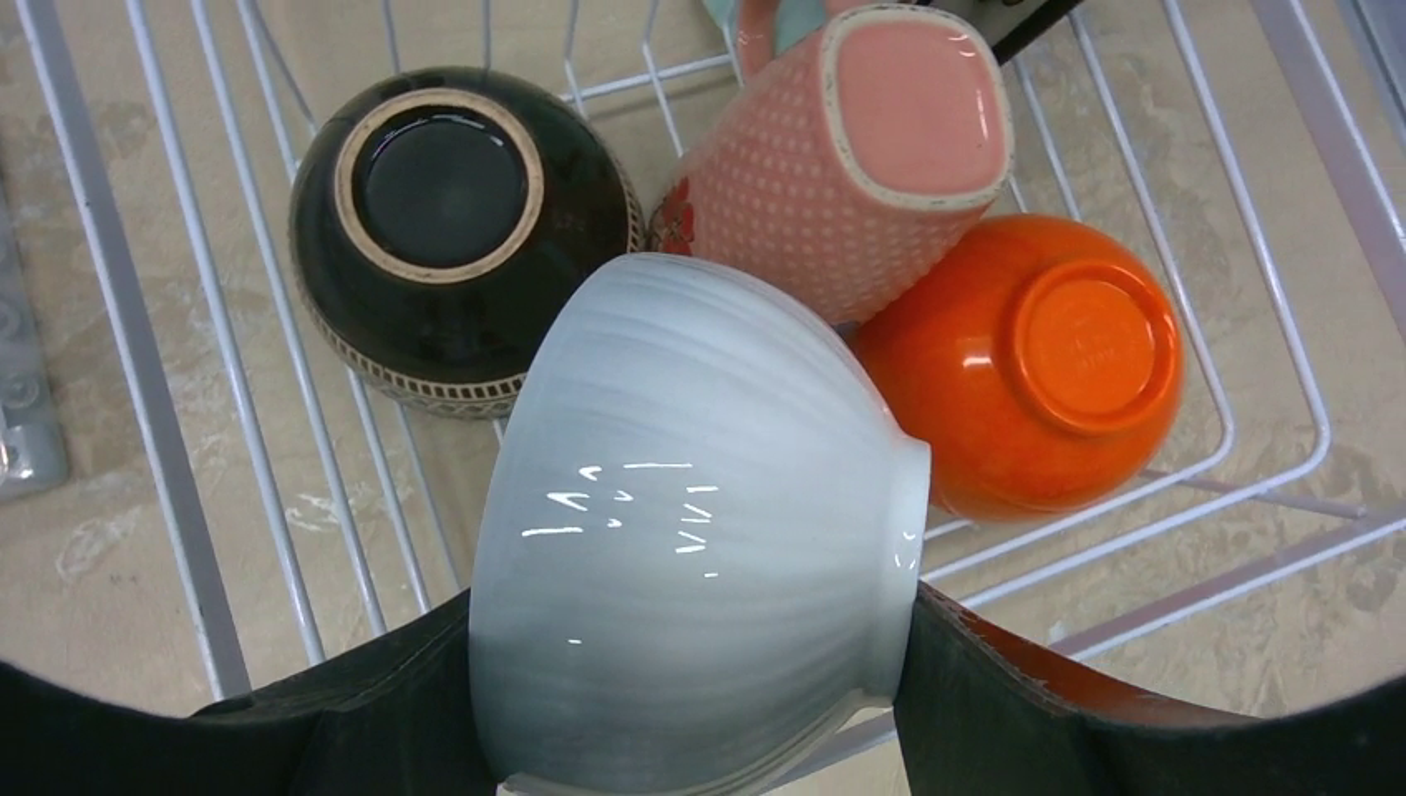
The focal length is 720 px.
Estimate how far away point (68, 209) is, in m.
0.258
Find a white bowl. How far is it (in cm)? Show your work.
Position in the image: (700, 538)
Endpoints: (486, 510), (915, 563)
Span in pixels = sqrt((915 - 486)^2 + (563 - 510)^2) = 432 px
True span ≈ 6.8 cm
Depth = focal length * true span / span in pixels = 720 * 6.8 / 432 = 11.3 cm
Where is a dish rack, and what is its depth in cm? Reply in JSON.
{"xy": [1184, 485], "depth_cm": 29.7}
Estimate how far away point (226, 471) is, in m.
0.255
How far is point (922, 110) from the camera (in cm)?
16.0
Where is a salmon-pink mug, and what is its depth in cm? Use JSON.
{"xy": [846, 169], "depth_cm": 15.5}
